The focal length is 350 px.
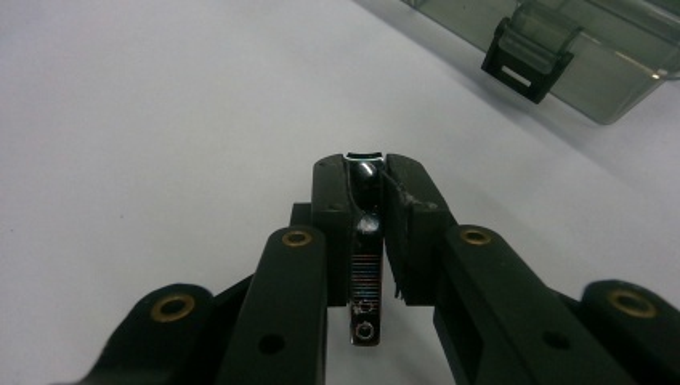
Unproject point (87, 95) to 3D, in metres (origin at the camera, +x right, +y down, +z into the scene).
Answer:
(-0.121, -0.046, 0.166)

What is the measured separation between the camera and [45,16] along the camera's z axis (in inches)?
7.41

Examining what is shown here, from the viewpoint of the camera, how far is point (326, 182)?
9.1 centimetres

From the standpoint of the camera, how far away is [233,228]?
0.134 meters

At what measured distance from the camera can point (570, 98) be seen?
13.0 cm

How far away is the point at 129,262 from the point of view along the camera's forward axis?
135 mm

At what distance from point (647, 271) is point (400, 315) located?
0.266ft

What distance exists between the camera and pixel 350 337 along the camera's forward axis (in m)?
0.108

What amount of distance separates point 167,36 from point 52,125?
69 mm

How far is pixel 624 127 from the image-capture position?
0.130 m

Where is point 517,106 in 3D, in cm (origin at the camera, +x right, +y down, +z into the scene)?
(7.0, -3.4, 13.7)

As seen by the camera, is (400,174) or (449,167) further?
(449,167)

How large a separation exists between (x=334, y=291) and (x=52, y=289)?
0.123 metres

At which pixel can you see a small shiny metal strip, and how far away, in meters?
(366, 265), 0.097 meters

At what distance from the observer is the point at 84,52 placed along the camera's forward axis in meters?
0.176

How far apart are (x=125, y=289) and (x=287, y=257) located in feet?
0.321

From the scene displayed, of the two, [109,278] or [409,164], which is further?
[109,278]

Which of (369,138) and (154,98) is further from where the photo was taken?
(154,98)
